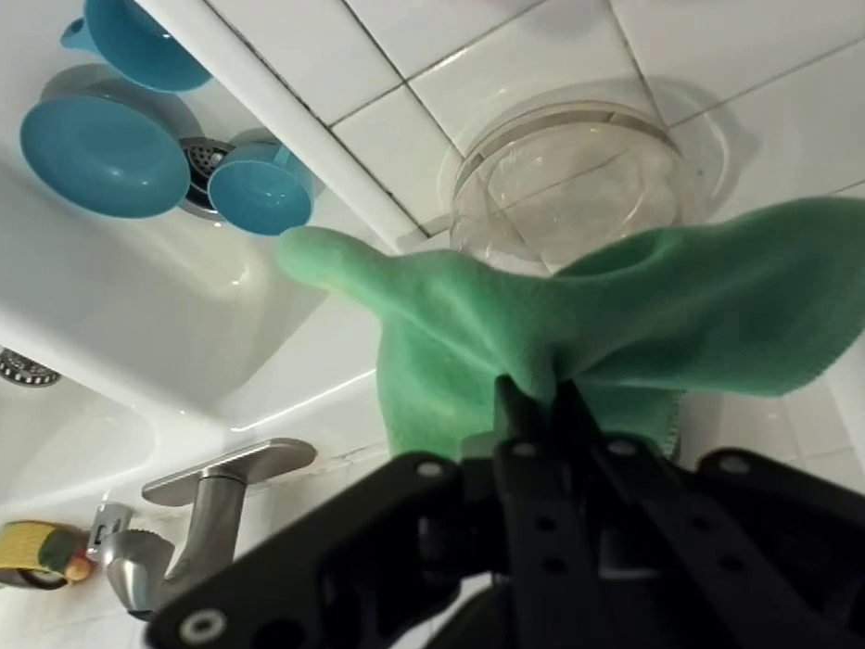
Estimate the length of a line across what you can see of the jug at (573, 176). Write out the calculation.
True size ~ 14.6 cm
Edge pixels: (451, 221), (672, 141)
Apparent size = sqrt((672 - 451)**2 + (221 - 141)**2) = 235 px
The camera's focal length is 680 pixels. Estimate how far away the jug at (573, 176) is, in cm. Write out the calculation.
Depth = focal length * true size / apparent size = 680 * 14.6 / 235 = 42.2 cm
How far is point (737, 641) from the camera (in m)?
0.08
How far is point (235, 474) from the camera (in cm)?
80.0
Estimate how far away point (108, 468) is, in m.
0.83
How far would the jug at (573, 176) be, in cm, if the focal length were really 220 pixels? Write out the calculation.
Depth = focal length * true size / apparent size = 220 * 14.6 / 235 = 13.7 cm
